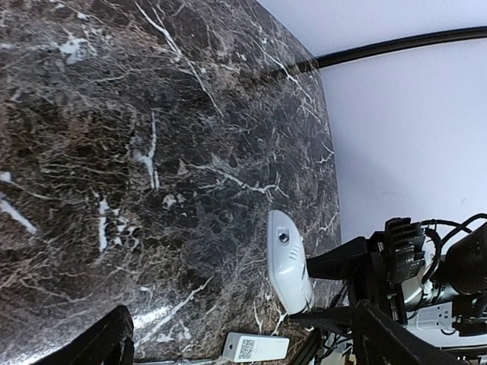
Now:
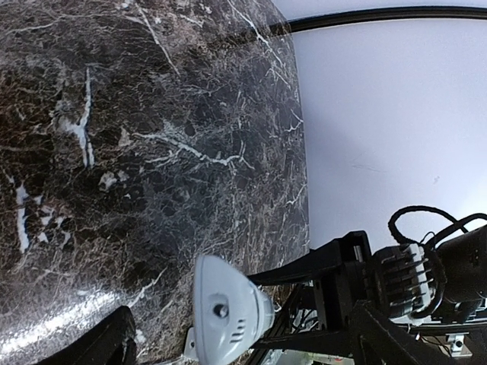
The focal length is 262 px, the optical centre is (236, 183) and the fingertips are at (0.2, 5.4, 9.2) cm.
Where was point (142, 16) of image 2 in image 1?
[191, 68]
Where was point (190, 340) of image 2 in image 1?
[229, 343]
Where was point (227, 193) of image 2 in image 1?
[265, 217]
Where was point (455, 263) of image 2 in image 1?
[461, 255]
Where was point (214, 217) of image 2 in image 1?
[253, 237]
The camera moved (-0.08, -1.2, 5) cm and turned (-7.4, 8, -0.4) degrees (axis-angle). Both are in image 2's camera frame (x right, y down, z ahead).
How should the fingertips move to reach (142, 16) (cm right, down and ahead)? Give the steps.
Same point in image 1: (191, 68)
Lens distortion: too large to triangulate
Estimated depth: about 19.3 cm
Right of the camera: about -8.5 cm
Down from the camera: about -15.2 cm
Offset = (right, down, depth) - fingertips = (-8.5, -15.2, 19.3) - (0.2, 5.4, 9.2) = (-8.7, -20.6, 10.1) cm
Between the fingers? no
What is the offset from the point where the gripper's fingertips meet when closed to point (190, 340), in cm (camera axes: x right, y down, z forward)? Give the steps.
Same point in image 1: (229, 343)
Lens distortion: large, but it mostly cancels out here
Corrected for the turn = (229, 343) rotated by (7.4, -8, 0.4) degrees = (193, 301)
Parallax in y = 301 - 340 = -39 px
Pixels from centre = 301 - 183 = 118 px
Depth = (focal length * move down - pixels from centre * move ahead) / parallax = (262 * (-1.2) - 118 * 5) / (-39) = (-314.4 - 590) / (-39) = -904.4 / (-39) = 23.2 cm
Right of the camera: about -4.7 cm
Down from the camera: about 16.1 cm
Offset = (right, down, depth) - fingertips = (-4.7, 16.1, 23.2) - (0.2, 5.4, 9.2) = (-4.9, 10.7, 14.0) cm
Between the fingers? no
